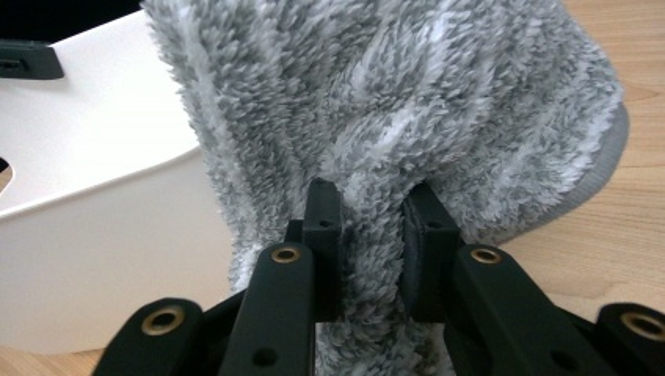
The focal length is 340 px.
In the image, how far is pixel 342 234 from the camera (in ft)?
0.258

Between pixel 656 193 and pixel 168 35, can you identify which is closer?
pixel 168 35

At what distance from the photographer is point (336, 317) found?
0.079m

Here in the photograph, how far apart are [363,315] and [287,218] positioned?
0.103 ft

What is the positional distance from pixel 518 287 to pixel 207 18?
0.253ft

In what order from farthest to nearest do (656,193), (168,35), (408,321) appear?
(656,193) > (408,321) > (168,35)

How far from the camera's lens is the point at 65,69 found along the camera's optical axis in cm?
27.8

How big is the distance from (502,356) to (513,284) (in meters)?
0.015

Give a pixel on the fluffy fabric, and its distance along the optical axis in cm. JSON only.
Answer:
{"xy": [439, 102], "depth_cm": 7.6}

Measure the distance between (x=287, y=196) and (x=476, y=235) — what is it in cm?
5.5

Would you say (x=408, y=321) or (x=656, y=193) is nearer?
(x=408, y=321)

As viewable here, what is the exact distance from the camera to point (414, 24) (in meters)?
0.070

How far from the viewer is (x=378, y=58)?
73mm

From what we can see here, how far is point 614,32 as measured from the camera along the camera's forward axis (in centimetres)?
30.1

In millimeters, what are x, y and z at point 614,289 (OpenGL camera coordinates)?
(148, -53, -177)

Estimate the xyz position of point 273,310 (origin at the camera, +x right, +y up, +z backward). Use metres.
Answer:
(-0.010, -0.021, -0.057)

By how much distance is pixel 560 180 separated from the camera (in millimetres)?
90

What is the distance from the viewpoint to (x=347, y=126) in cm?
8.3
